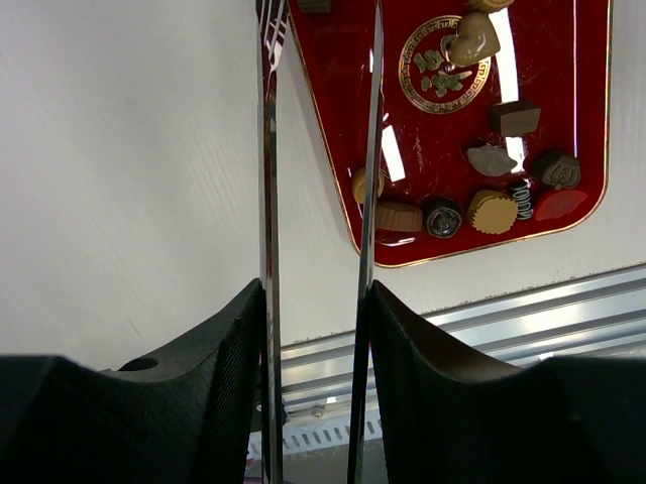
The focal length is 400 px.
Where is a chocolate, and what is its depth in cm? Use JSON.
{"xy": [515, 118], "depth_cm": 23.1}
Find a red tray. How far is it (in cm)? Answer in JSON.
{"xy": [559, 44], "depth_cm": 23.0}
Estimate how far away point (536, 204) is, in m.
0.26
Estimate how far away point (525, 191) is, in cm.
26.1
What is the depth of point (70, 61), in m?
0.25
